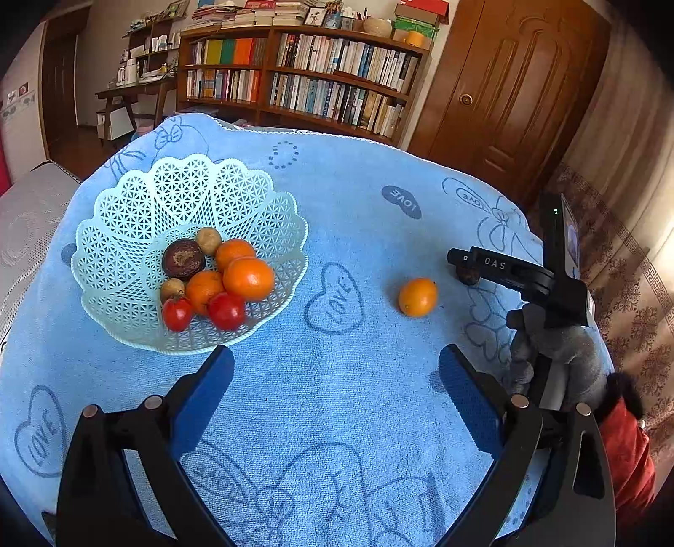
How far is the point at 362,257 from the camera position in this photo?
0.950 ft

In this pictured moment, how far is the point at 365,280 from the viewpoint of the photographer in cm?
27.0

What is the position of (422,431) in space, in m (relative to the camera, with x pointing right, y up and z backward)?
(0.074, -0.130, -0.179)

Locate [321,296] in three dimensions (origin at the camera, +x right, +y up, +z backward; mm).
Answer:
(-12, -20, -244)

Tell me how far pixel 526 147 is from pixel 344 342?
1.52 metres

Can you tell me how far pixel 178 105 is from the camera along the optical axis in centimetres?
136.3

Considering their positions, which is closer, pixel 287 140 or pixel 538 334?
pixel 538 334

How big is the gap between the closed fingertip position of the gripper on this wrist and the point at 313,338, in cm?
8.8

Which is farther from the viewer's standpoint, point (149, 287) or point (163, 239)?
point (163, 239)

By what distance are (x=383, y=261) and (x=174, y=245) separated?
22.2 cm

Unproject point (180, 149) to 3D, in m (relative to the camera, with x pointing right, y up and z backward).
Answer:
(-0.212, 0.175, -0.282)

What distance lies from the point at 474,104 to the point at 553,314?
1383 mm

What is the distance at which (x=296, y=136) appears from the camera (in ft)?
1.38

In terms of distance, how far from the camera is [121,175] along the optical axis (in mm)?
215

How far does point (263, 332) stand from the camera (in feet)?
0.69

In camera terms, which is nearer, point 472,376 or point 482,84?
point 472,376

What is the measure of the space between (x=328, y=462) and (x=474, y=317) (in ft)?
0.74

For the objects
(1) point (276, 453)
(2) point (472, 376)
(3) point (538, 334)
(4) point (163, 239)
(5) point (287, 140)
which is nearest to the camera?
(2) point (472, 376)

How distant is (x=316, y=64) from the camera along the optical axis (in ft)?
3.38

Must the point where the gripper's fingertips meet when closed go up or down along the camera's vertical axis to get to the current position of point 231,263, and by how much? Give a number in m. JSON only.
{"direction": "up", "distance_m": 0.045}

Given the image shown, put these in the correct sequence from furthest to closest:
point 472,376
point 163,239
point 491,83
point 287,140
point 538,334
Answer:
1. point 491,83
2. point 287,140
3. point 163,239
4. point 538,334
5. point 472,376

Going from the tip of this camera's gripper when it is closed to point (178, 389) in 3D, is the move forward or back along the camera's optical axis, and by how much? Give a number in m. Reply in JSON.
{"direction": "back", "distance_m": 0.057}

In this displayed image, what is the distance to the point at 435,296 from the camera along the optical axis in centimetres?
24.7

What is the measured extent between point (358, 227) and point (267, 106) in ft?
4.55

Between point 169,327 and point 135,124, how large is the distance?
10.278 ft

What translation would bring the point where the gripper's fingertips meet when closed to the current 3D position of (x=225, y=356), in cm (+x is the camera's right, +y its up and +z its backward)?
(-4.8, -0.1, 2.6)

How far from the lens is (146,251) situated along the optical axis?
0.21m
